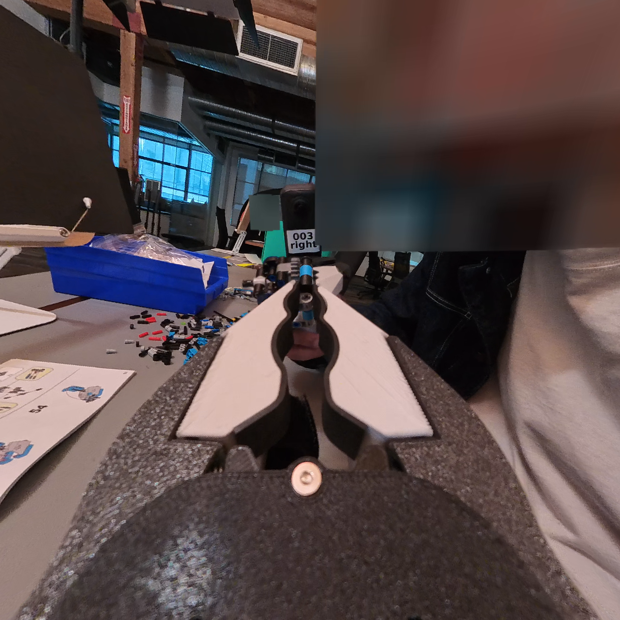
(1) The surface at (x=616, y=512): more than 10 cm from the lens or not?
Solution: Yes
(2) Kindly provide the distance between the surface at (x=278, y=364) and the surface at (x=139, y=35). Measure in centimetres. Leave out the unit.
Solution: 518.5
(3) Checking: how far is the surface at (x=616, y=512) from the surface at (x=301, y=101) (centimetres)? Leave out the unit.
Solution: 533.1
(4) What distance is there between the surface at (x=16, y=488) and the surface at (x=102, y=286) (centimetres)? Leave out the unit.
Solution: 41.7
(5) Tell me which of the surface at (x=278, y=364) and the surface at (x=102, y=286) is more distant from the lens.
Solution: surface at (x=102, y=286)
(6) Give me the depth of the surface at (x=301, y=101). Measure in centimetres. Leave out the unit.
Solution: 419.6
